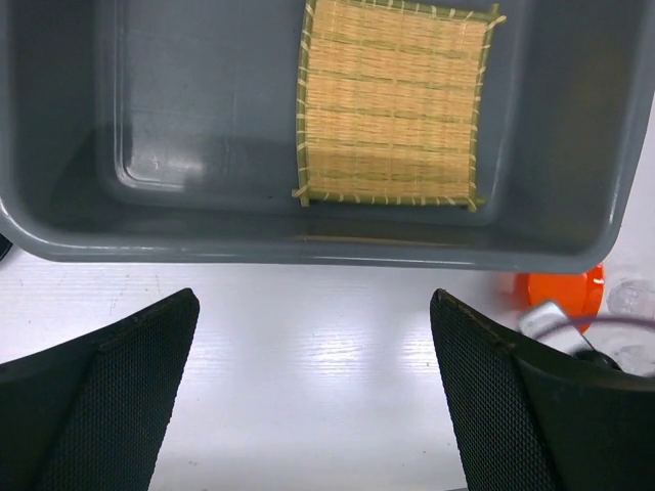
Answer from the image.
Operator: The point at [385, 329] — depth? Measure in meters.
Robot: 0.498
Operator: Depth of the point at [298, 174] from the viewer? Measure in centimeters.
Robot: 42.4
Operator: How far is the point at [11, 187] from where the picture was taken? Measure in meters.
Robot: 0.250
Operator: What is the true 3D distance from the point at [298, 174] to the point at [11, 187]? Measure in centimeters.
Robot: 24.5
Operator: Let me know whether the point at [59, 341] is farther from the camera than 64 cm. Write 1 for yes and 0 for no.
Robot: 0
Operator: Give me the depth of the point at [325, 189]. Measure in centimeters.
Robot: 42.9
